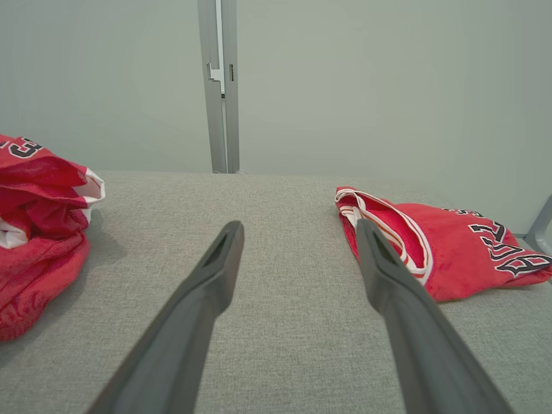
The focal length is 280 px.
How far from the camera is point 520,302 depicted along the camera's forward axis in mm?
260

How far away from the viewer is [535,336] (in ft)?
0.75

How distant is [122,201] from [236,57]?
449 mm

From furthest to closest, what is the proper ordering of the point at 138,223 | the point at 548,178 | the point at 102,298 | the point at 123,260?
the point at 548,178, the point at 138,223, the point at 123,260, the point at 102,298

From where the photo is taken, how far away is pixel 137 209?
0.35 meters

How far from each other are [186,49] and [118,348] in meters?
0.62

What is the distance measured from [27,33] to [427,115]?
0.94 metres

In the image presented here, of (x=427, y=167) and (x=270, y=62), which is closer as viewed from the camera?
(x=270, y=62)

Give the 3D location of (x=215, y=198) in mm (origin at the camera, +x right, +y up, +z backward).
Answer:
(-81, 11, -383)

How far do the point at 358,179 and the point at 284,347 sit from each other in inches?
13.75

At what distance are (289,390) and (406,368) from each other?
0.15 m

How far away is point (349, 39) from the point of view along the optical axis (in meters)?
0.61

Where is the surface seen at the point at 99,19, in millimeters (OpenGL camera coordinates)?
(-375, 397, -594)

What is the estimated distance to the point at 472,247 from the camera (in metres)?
0.28

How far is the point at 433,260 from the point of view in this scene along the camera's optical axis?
10.52 inches

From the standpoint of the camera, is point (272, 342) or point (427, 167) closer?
point (272, 342)

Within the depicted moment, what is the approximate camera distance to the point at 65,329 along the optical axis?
0.21m

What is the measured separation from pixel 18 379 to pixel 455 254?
0.37 metres

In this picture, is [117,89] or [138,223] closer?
[138,223]

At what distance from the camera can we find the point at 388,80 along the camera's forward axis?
0.66 metres

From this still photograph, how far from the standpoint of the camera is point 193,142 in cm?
73.6

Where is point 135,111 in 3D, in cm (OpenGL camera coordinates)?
(-34.1, 23.1, -69.4)

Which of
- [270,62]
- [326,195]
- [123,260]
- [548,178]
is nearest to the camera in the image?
[123,260]
